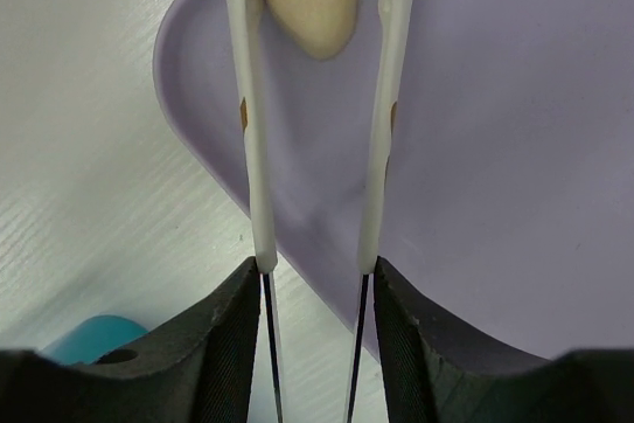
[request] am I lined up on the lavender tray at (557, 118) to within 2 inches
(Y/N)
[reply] N
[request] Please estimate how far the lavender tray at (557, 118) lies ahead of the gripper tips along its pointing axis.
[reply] 4 centimetres in the pointing direction.
